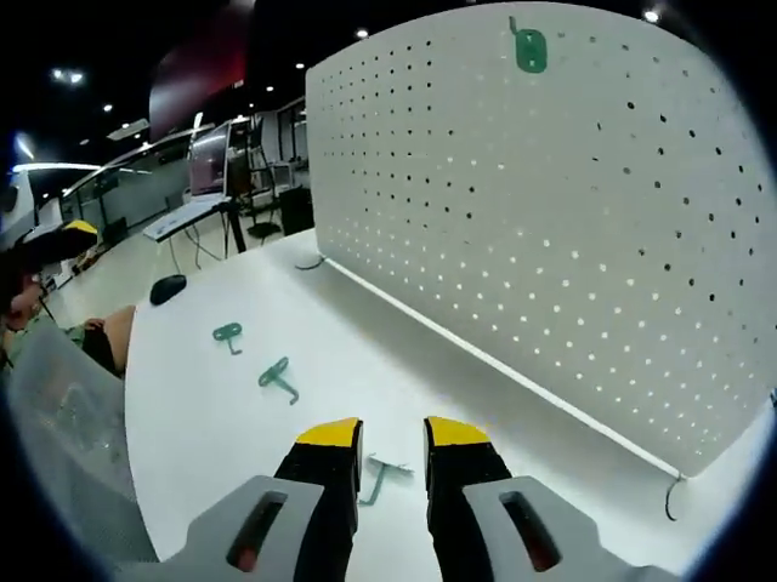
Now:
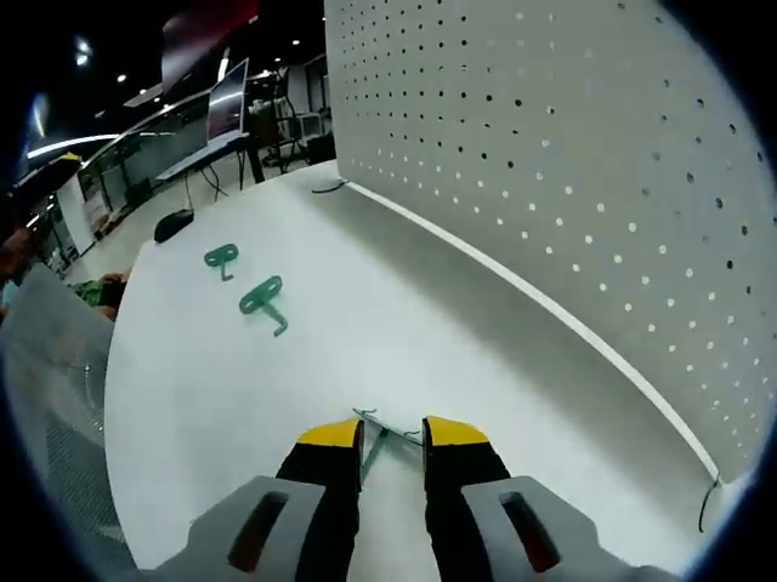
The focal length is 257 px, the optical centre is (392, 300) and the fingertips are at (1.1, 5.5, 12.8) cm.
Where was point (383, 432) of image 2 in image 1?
[383, 468]
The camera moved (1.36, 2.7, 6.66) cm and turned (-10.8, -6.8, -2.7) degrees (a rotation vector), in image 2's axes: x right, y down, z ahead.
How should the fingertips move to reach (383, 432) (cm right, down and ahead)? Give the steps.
Same point in image 1: (383, 468)
Lens distortion: too large to triangulate
Depth ~ 13.0 cm
Right of the camera ~ -0.5 cm
Down from the camera ~ 7.4 cm
From the fingertips = (right, down, depth) - fingertips = (-0.5, 7.4, 13.0) - (1.1, 5.5, 12.8) = (-1.6, 1.9, 0.2) cm
Would closing now pinch that exact spot? no
